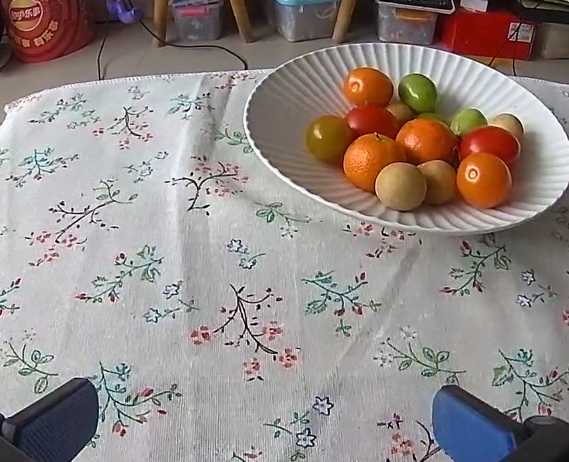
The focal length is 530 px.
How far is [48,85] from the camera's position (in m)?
1.125

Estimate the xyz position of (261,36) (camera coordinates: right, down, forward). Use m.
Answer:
(-0.055, -0.485, 1.241)

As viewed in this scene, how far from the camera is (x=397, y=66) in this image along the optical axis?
38.0 centimetres

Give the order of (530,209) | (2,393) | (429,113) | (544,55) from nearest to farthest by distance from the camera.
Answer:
(2,393)
(530,209)
(429,113)
(544,55)

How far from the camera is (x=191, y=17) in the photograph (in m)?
1.185

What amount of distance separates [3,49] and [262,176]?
1.259 meters

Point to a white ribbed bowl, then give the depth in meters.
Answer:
(282,137), 0.314 meters

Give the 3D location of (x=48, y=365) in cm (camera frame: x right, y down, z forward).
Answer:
(-11.8, 6.6, 23.7)

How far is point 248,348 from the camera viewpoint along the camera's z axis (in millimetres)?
247

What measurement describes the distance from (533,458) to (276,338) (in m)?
0.182

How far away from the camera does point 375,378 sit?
23.4 centimetres

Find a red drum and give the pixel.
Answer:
[36,4]

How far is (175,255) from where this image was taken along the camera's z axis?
28.9 cm

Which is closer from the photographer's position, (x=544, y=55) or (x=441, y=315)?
(x=441, y=315)

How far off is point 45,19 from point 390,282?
1227mm

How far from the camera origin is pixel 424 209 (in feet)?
0.916

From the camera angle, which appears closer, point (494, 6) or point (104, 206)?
point (104, 206)

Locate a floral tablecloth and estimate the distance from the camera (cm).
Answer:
[156, 291], 27.2 cm

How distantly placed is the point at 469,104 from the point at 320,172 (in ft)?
0.462

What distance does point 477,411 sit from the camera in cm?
11.1
